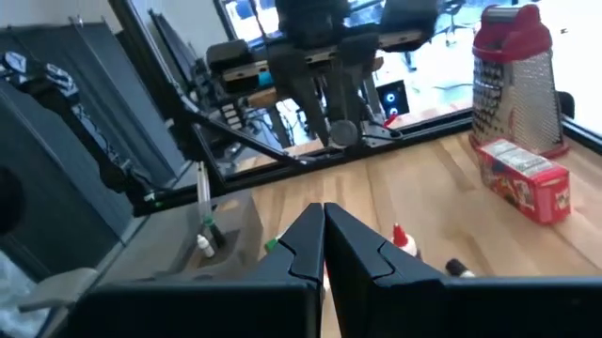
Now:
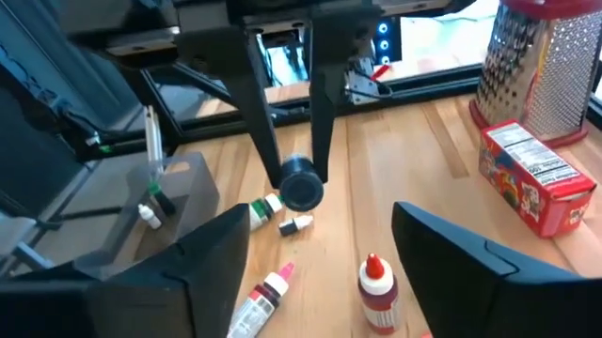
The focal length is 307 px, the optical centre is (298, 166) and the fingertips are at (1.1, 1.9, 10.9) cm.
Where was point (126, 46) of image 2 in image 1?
[234, 73]
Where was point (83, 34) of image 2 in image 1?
[215, 62]
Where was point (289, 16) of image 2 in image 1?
[326, 49]
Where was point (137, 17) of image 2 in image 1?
[243, 55]
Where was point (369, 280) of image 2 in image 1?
[397, 246]
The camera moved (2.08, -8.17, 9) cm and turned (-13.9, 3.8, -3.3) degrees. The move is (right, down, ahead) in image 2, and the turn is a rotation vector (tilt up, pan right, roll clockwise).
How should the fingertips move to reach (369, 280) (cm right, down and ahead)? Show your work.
Match in image 1: (397, 246)
Lens distortion: small
Corrected for the turn = (397, 246) rotated by (13.9, -3.8, 3.3) degrees = (370, 174)
Parallax in y = 174 − 280 = -106 px
Pixels from centre = 174 − 166 = 8 px
Depth = (focal length × move down − pixels from centre × move ahead) / parallax = (307 × (-8.17) − 8 × 9) / (-106) = (-2508.19 − 72) / (-106) = -2580.19 / (-106) = 24.3 cm
Right of the camera = (x − centre x) × depth / focal length = (369 − 298) × 24.3 / 307 = 5.6 cm
Down from the camera = (y − centre y) × depth / focal length = (280 − 166) × 24.3 / 307 = 9.0 cm
From the fingertips = (right, down, depth) − fingertips = (5.6, 9.0, 24.3) − (1.1, 1.9, 10.9) = (4.5, 7.1, 13.4) cm
Between the fingers? no
